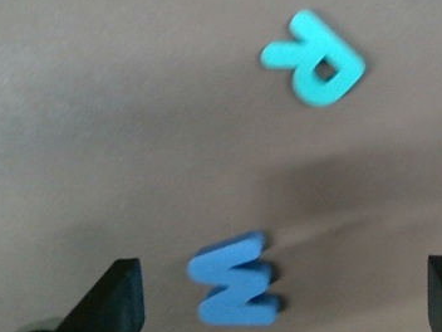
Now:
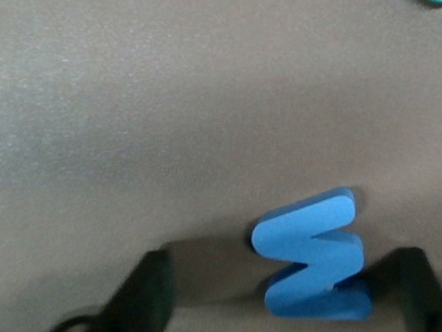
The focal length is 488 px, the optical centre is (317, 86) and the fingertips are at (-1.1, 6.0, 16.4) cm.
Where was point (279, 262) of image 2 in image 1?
[207, 285]
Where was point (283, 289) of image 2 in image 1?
[210, 304]
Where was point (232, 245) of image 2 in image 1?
[174, 272]
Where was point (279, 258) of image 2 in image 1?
[207, 282]
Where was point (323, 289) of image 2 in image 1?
[239, 304]
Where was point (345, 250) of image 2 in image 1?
[255, 277]
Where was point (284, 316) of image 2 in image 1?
[212, 322]
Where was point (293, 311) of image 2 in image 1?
[218, 318]
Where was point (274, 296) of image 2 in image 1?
[204, 308]
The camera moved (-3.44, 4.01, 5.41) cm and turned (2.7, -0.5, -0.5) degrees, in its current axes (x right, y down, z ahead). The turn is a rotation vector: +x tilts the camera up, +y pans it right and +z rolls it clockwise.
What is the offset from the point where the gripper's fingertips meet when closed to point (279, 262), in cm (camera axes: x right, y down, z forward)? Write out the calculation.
Same point in image 1: (207, 285)
Lens distortion: small
Corrected for the turn = (207, 285) rotated by (-2.7, 0.5, 0.5) degrees = (207, 311)
Parallax in x = 207 − 279 = -72 px
Pixels from centre = 207 − 317 = -110 px
Depth = (focal length × move right − pixels from centre × move ahead) ÷ parallax = (488 × (-3.44) − (-110) × 5.41) ÷ (-72) = (-1678.72 − (-595.1)) ÷ (-72) = -1083.62 ÷ (-72) = 15.1 cm
Right of the camera = (x − centre x) × depth ÷ focal length = (279 − 317) × 15.1 ÷ 488 = -1.2 cm
Down from the camera = (y − centre y) × depth ÷ focal length = (262 − 86) × 15.1 ÷ 488 = 5.4 cm
From the fingertips = (right, down, depth) − fingertips = (-1.2, 5.4, 15.1) − (-1.1, 6.0, 16.4) = (-0.1, -0.6, -1.3) cm
Between the fingers? yes
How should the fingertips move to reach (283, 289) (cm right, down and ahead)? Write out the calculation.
Same point in image 1: (210, 304)
Lens distortion: small
Corrected for the turn = (210, 304) rotated by (-2.7, 0.5, 0.5) degrees = (210, 331)
Parallax in x = 210 − 283 = -73 px
Pixels from centre = 210 − 317 = -107 px
Depth = (focal length × move right − pixels from centre × move ahead) ÷ parallax = (488 × (-3.44) − (-107) × 5.41) ÷ (-73) = (-1678.72 − (-578.87)) ÷ (-73) = -1099.85 ÷ (-73) = 15.1 cm
Right of the camera = (x − centre x) × depth ÷ focal length = (283 − 317) × 15.1 ÷ 488 = -1.1 cm
Down from the camera = (y − centre y) × depth ÷ focal length = (289 − 86) × 15.1 ÷ 488 = 6.3 cm
From the fingertips = (right, down, depth) − fingertips = (-1.1, 6.3, 15.1) − (-1.1, 6.0, 16.4) = (0.0, 0.3, -1.3) cm
Between the fingers? yes
